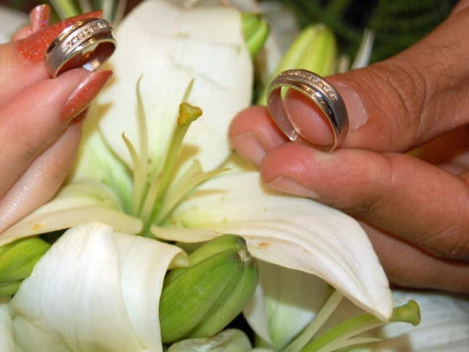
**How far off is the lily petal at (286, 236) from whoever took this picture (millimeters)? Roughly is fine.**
That's 239 mm.

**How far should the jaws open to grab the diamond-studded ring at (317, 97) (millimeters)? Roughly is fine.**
22 mm wide.

